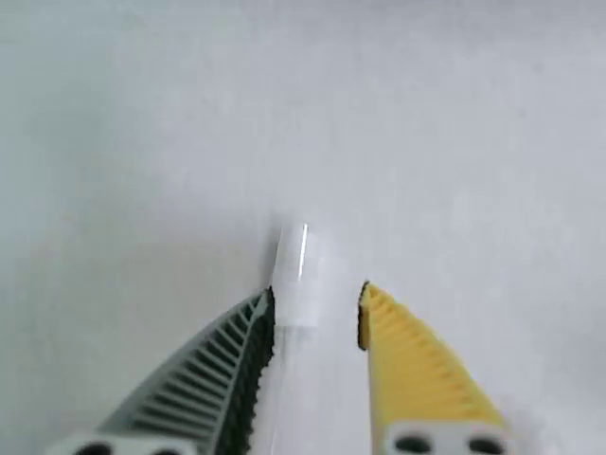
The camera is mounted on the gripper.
By my estimate, the spot at [441, 334] is 0.173 m from the camera.
The range from the camera to the spot at [110, 144] is 0.190 m.
The distance separating the spot at [408, 117] and the spot at [536, 309] is roughly 0.095 m.
The z-distance from the camera to the spot at [526, 69] is 0.183 m.
Relative to the camera, the spot at [408, 117] sits at a depth of 0.188 m.
The estimated depth of the spot at [98, 397] from the camera is 0.177 m.
The range from the camera to the spot at [222, 27] is 0.194 m.
